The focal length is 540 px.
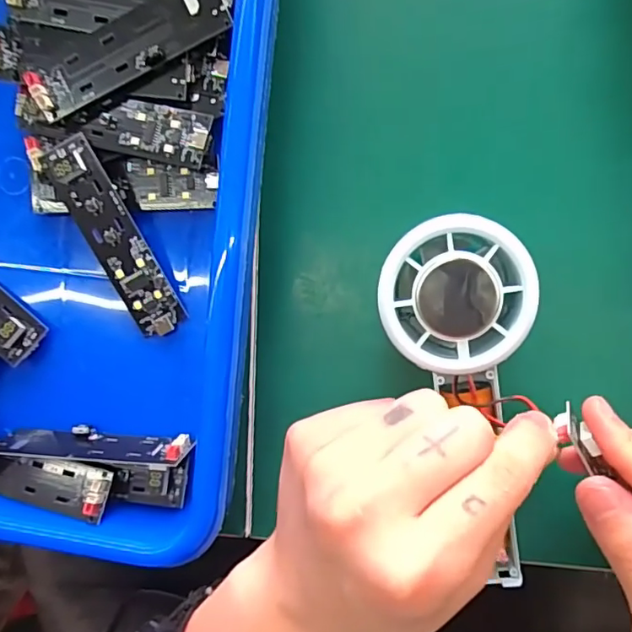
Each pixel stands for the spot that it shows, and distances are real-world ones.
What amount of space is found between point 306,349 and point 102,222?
109 mm

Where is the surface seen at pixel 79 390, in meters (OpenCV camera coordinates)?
(-0.113, 0.036, 0.267)

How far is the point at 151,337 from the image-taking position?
260mm

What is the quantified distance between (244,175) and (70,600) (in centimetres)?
33.7

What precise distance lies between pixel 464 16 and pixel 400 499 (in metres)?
0.225

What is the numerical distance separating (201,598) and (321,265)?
158 mm

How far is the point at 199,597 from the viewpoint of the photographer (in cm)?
22.8

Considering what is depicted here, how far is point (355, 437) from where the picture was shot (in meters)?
0.180

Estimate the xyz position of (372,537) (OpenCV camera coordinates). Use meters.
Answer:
(0.016, 0.064, 0.151)

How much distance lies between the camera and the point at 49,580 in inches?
15.26

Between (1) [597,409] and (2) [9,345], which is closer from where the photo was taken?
(1) [597,409]

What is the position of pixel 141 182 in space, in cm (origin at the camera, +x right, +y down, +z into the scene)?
(-8.0, -6.1, 25.6)

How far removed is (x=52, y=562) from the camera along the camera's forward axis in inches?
15.16

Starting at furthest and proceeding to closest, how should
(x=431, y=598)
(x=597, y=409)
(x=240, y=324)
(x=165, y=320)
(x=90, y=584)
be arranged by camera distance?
(x=90, y=584) → (x=165, y=320) → (x=240, y=324) → (x=597, y=409) → (x=431, y=598)

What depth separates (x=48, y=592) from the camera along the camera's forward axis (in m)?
0.392

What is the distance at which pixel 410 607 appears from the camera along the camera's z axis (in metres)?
0.145

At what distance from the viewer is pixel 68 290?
270 mm

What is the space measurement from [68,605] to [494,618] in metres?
0.293

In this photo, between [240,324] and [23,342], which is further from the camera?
[23,342]

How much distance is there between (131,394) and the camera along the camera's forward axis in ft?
0.867

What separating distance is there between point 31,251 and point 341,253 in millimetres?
150

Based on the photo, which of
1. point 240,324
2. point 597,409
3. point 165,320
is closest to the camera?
point 597,409

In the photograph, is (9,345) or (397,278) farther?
(9,345)
